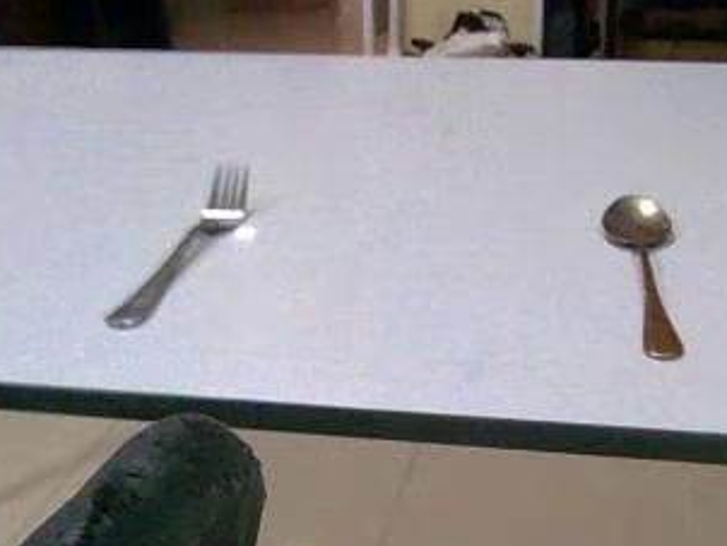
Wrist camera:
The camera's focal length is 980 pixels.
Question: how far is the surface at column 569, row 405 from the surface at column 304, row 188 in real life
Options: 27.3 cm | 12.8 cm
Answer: 27.3 cm

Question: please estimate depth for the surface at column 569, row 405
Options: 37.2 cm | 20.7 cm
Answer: 37.2 cm

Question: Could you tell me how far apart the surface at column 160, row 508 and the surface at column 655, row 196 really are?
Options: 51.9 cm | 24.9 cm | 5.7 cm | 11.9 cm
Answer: 51.9 cm

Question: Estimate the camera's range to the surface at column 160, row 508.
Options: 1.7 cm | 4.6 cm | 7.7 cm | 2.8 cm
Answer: 7.7 cm

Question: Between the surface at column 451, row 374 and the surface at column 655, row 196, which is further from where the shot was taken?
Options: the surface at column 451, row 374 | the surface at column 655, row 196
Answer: the surface at column 655, row 196

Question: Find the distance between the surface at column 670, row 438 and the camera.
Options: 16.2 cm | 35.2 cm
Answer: 35.2 cm

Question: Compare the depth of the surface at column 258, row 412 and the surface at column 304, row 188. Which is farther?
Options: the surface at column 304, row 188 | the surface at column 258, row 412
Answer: the surface at column 304, row 188

